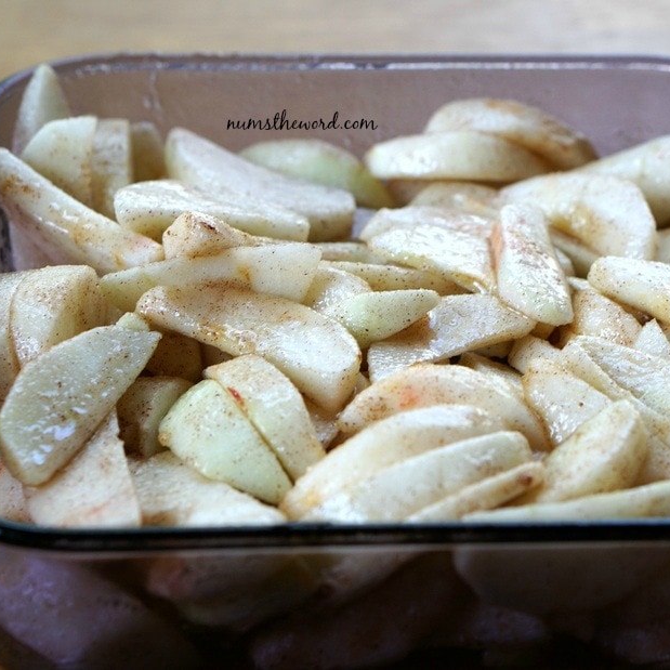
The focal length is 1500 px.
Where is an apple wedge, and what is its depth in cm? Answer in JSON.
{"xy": [422, 478], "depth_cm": 38.1}
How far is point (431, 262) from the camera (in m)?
0.48
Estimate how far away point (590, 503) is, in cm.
37.5
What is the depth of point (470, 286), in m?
0.48
